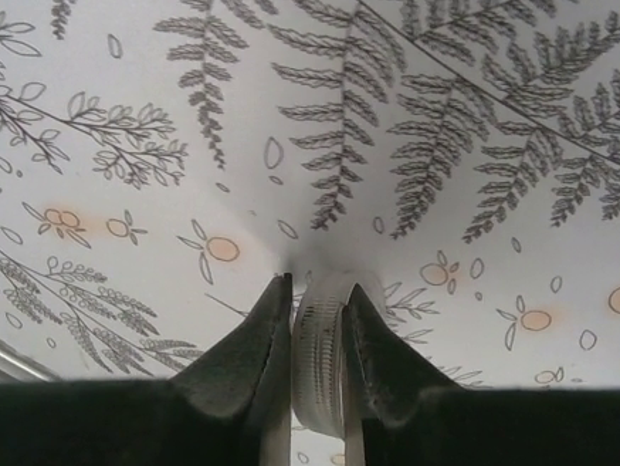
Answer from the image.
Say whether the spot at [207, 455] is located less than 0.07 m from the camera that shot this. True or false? True.
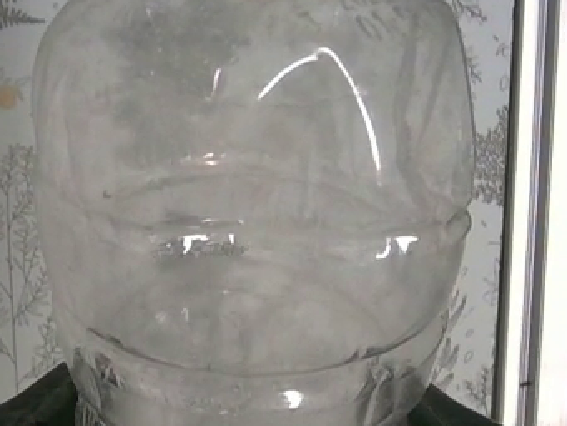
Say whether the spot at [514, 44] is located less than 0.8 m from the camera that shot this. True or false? True.
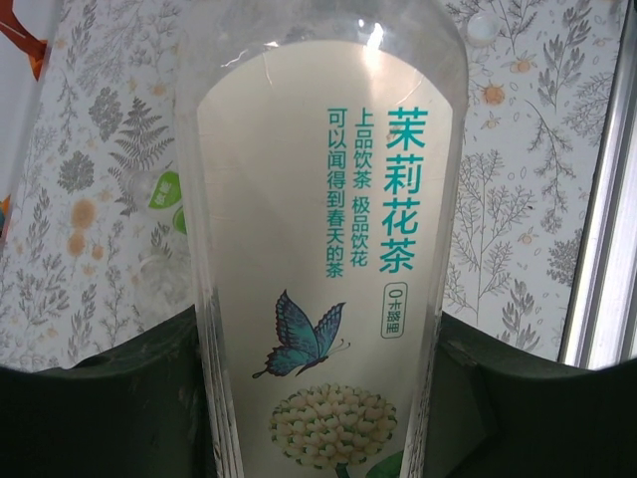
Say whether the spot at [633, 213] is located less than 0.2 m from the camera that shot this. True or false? False.
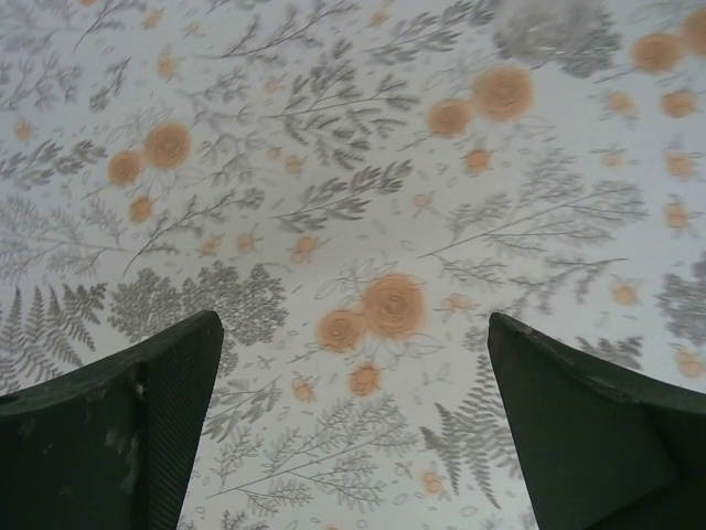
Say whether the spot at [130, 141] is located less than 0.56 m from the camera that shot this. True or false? True.
